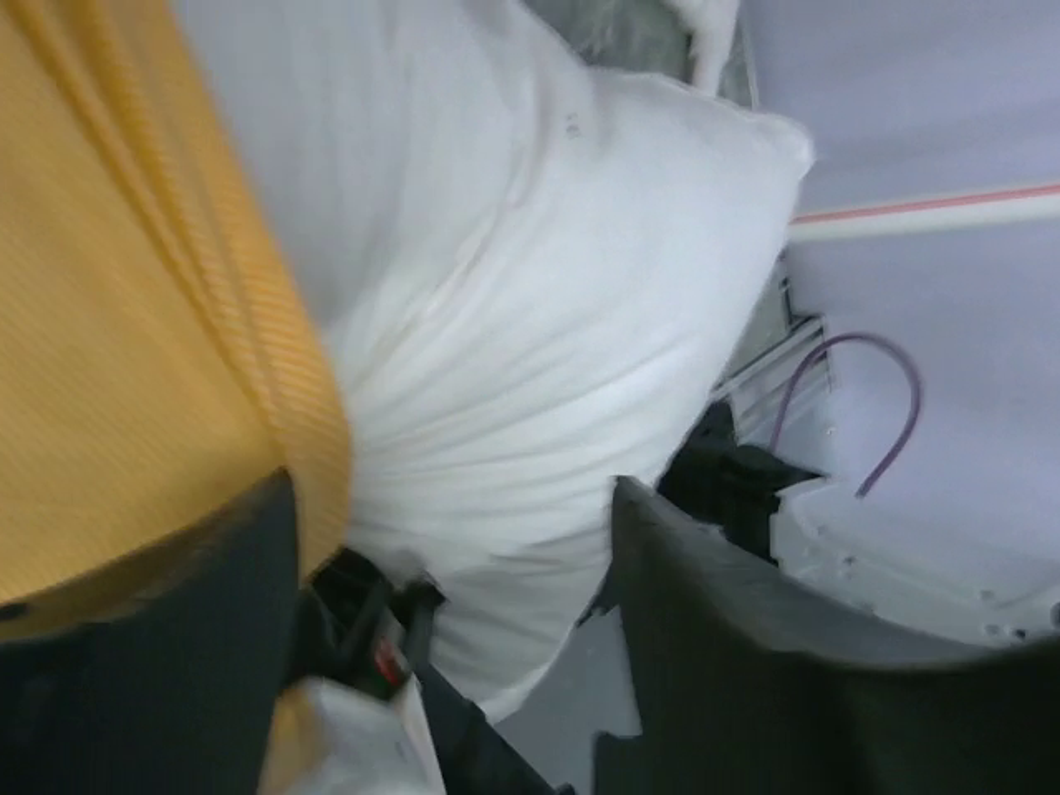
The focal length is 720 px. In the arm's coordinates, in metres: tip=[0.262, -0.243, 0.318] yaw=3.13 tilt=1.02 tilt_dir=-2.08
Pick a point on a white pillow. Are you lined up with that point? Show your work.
White pillow: pixel (530, 206)
Where the gripper would land if it went straight down: (314, 451)
Gap right in the image ≈ 0.084 m
Gap up in the image ≈ 0.084 m
Image right, in the arm's axes = (cos(yaw), sin(yaw)) = (cos(3.13), sin(3.13)) = (-1.000, 0.012)
Image up, in the arm's axes = (-sin(yaw), cos(yaw)) = (-0.012, -1.000)
Move = gap right * image right + gap up * image up = 0.084 * (-1.000, 0.012) + 0.084 * (-0.012, -1.000) = (-0.085, -0.083) m
Target = tip + move = (0.262, -0.243) + (-0.085, -0.083) = (0.177, -0.326) m
Distance to move = sqrt((-0.085)^2 + (-0.083)^2) = 0.119 m
Lined up (within 0.02 m)? 0.119 >= 0.02, so no
